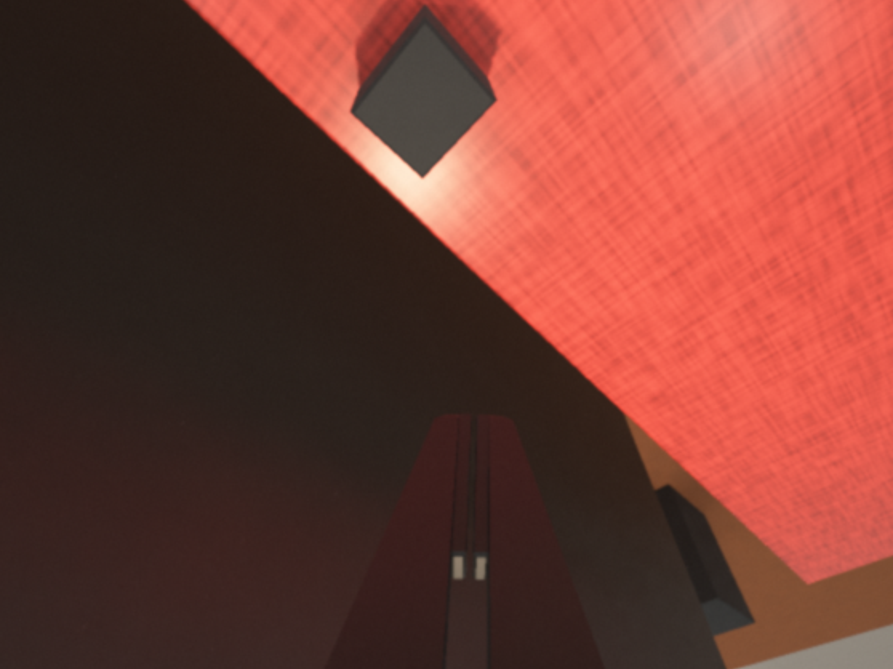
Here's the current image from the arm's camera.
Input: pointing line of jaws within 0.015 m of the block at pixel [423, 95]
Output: no
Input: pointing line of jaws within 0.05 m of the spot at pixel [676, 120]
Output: no
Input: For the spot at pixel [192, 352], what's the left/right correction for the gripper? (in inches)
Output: 6.8 in left
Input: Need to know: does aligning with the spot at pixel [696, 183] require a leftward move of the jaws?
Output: no
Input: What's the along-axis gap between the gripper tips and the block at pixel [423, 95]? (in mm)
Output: 152 mm
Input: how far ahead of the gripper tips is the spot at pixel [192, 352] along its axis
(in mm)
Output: 169 mm
